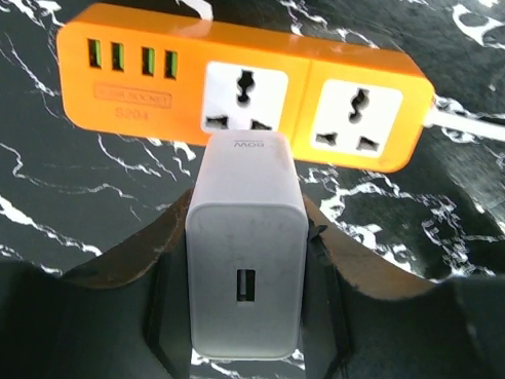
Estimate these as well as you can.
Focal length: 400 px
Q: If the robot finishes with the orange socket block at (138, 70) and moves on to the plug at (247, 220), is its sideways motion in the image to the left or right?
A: Right.
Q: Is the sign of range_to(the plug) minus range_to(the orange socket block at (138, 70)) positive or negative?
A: Negative.
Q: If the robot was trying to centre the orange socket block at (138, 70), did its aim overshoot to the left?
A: No.
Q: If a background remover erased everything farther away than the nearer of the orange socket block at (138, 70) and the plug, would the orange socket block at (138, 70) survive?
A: No.
